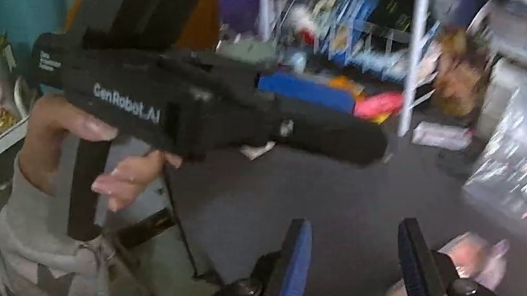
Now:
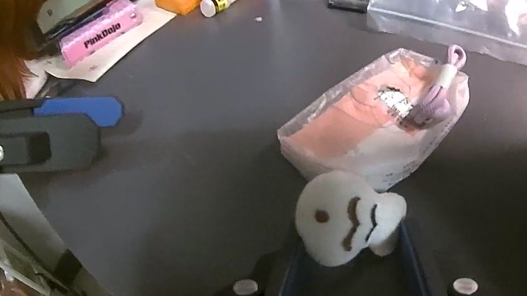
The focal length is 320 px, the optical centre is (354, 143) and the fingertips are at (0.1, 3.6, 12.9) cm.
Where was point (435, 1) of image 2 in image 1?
[511, 194]
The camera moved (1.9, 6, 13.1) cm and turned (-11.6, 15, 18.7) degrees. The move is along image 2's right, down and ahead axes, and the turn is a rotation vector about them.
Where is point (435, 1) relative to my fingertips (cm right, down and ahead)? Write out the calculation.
In image 1: (511, 194)
Lens distortion: too large to triangulate
Depth ≈ 24.6 cm
Right of the camera ≈ 6.8 cm
Down from the camera ≈ -12.1 cm
From the fingertips = (right, down, depth) − fingertips = (6.8, -12.1, 24.6) − (0.1, 3.6, 12.9) = (6.7, -15.7, 11.7) cm
Would closing now pinch that exact spot? no
